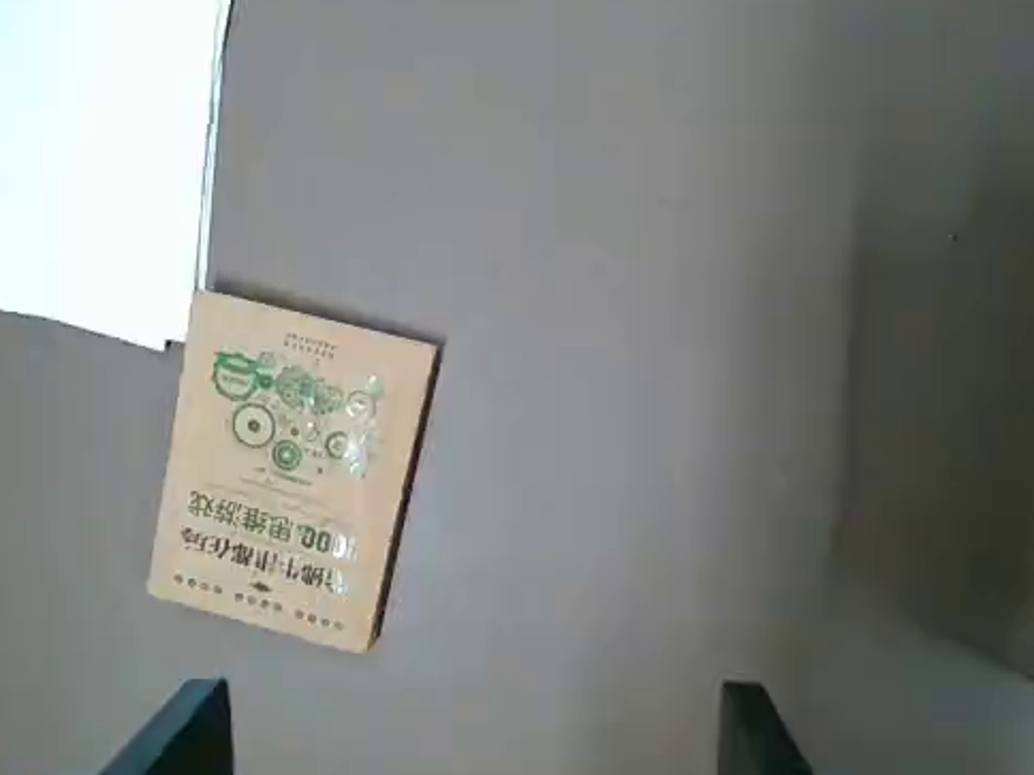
Q1. From this photo, how wide is the tan book at 300,408 in centimeters?
A1. I'd estimate 17.5 centimeters.

Q2. If I'm looking through this camera, how far away is the tan book at 300,408 in centimeters?
A2. The depth is 57.4 centimeters.

